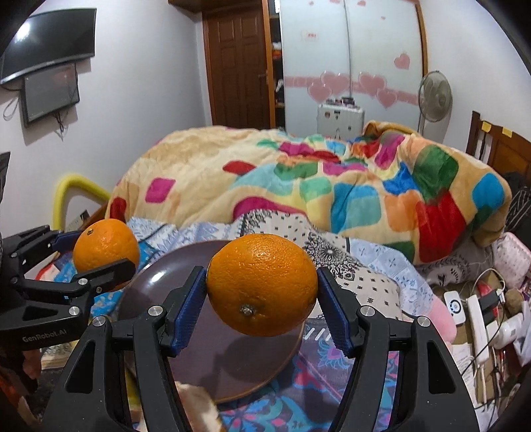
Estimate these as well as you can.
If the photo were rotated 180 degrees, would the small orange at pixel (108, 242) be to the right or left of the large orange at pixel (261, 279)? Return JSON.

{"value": "right"}

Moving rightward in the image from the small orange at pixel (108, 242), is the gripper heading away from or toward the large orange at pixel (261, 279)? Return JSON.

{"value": "toward"}

